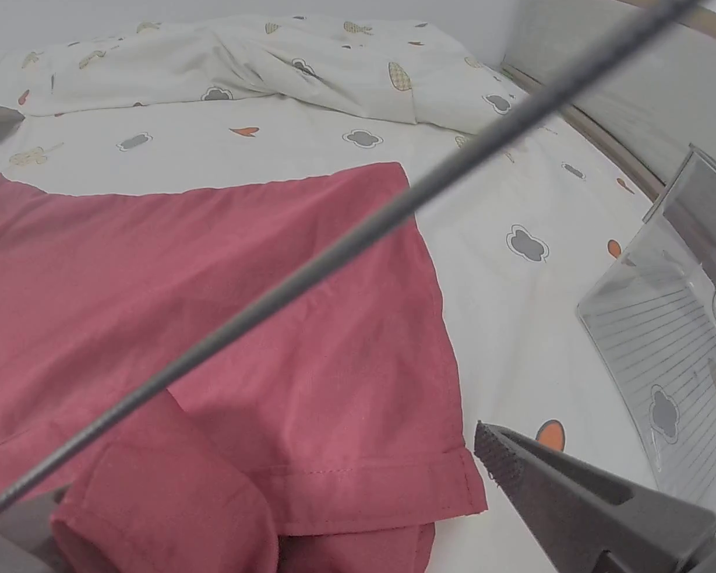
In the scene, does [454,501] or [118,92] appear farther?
[118,92]

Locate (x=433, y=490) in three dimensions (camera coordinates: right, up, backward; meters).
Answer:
(0.032, -0.083, -0.108)

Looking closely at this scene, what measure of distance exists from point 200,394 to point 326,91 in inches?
15.35

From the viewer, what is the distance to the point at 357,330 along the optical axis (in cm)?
15.8

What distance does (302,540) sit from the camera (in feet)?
0.31

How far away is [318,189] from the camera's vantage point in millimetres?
227

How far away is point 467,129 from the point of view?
379mm

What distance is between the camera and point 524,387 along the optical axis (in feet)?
0.55

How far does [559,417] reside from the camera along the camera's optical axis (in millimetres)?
159

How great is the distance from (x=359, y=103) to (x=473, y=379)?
1.176 ft

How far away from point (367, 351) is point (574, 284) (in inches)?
8.32

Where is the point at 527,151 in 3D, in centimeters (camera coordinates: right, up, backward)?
(25.4, 19.9, -39.6)

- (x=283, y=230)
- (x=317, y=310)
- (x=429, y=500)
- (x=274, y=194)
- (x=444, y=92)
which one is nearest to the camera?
(x=429, y=500)

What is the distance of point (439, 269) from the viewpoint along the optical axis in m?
0.22

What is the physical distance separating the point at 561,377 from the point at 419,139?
1.014 ft

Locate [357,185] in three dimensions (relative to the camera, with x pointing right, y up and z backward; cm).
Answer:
(0.0, 7.6, -22.3)

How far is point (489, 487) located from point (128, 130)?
20.21 inches

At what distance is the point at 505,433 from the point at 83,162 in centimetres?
45.2

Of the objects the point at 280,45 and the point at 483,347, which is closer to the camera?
the point at 483,347

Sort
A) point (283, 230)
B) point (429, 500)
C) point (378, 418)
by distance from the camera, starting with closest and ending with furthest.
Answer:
point (429, 500) < point (378, 418) < point (283, 230)

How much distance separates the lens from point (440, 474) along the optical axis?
114mm

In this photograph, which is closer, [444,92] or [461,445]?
[461,445]

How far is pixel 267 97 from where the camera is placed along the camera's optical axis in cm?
39.9
